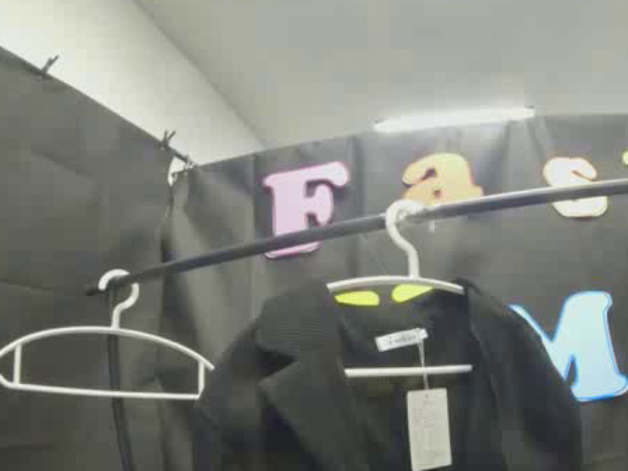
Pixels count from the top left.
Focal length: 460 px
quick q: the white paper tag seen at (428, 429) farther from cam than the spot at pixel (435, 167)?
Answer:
no
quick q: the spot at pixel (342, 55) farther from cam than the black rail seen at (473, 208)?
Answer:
yes
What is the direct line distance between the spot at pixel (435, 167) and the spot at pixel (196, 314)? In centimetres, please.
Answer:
89.9 centimetres
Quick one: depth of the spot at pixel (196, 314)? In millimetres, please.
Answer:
1314 millimetres
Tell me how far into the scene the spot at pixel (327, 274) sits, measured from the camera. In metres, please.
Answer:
1.313 metres
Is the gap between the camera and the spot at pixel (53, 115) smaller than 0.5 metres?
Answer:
no
